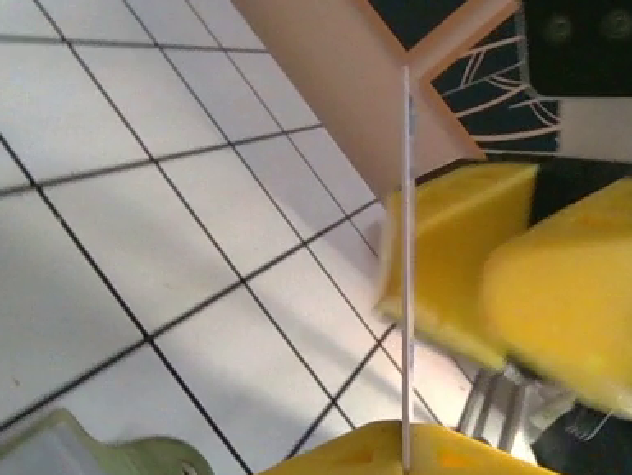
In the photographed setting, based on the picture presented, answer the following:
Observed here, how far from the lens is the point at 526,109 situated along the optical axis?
2.203 ft

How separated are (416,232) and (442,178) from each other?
0.04 metres

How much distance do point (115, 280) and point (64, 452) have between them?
0.10 metres

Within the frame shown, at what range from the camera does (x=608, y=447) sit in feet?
1.24

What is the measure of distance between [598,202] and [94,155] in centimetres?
33.2

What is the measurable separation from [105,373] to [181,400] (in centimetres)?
4.3

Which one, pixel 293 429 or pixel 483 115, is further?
pixel 483 115

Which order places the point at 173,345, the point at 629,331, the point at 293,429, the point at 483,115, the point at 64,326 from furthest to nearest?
the point at 483,115, the point at 293,429, the point at 173,345, the point at 64,326, the point at 629,331

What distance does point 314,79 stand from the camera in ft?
2.46

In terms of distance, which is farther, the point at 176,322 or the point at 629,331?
the point at 176,322

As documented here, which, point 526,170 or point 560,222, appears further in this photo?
point 526,170

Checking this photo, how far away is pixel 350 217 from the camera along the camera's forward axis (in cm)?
62.0

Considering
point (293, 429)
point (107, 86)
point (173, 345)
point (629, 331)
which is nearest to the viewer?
point (629, 331)

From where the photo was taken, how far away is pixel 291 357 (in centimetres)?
43.0

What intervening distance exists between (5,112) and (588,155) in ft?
1.02

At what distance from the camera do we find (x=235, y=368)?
1.269ft

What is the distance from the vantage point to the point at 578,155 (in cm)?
19.7

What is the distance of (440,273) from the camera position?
5.64 inches

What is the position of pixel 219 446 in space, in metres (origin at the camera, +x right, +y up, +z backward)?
(-0.049, -0.107, -0.344)

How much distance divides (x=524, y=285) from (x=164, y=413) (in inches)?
9.96

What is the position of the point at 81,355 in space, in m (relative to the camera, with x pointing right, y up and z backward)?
(-0.108, -0.055, -0.316)

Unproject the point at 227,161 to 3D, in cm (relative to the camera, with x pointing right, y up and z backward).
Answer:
(-6.7, 5.9, -51.2)

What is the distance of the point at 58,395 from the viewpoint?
0.30m
